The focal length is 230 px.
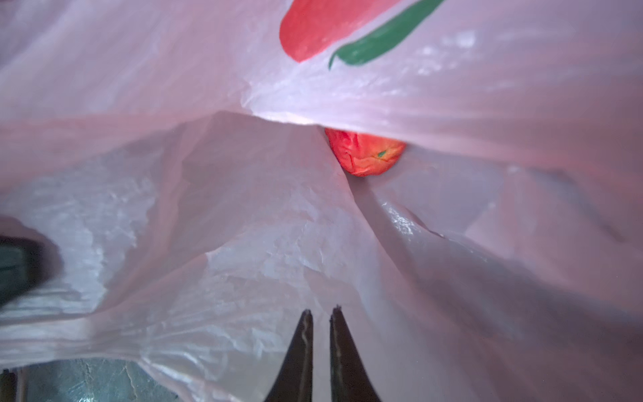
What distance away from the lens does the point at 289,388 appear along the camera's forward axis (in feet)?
0.197

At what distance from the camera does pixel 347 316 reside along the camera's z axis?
0.560 feet

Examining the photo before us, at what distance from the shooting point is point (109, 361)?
0.226 m

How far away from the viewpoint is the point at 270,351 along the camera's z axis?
17.8 centimetres

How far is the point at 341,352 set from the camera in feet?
0.229

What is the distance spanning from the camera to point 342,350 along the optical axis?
0.071 metres

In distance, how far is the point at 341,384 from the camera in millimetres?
60

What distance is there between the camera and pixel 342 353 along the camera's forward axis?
0.228 feet

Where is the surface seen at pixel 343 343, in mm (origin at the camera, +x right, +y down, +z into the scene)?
(9, 45, 74)

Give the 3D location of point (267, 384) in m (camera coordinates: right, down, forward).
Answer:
(-0.037, 0.132, 0.169)

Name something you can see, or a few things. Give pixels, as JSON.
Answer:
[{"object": "red fruit", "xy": [365, 153]}]
